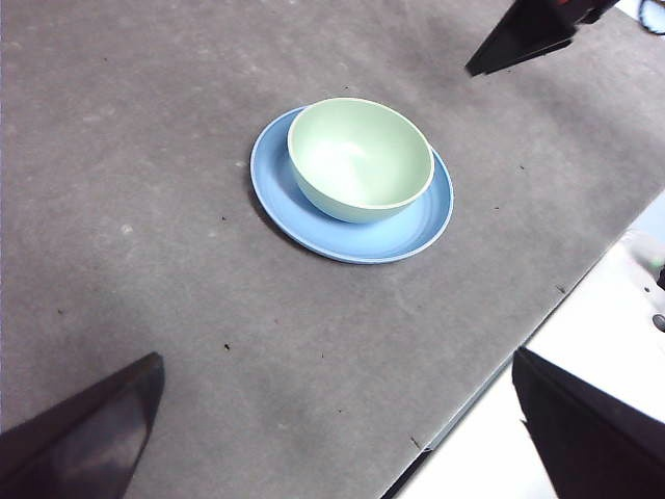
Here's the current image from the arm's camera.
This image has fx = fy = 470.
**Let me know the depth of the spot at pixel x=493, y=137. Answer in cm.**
The spot at pixel x=493, y=137 lies at roughly 56.8 cm from the camera.

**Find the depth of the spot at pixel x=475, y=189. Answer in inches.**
The spot at pixel x=475, y=189 sits 20.2 in from the camera.

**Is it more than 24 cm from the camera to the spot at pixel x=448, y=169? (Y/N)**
Y.

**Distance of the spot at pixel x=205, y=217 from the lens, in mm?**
The estimated depth of the spot at pixel x=205, y=217 from the camera is 421 mm.

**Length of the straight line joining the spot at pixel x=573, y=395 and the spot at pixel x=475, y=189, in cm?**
From the spot at pixel x=573, y=395 to the spot at pixel x=475, y=189 it is 44.0 cm.

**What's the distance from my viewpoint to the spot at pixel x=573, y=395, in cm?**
The range from the camera to the spot at pixel x=573, y=395 is 9.4 cm.

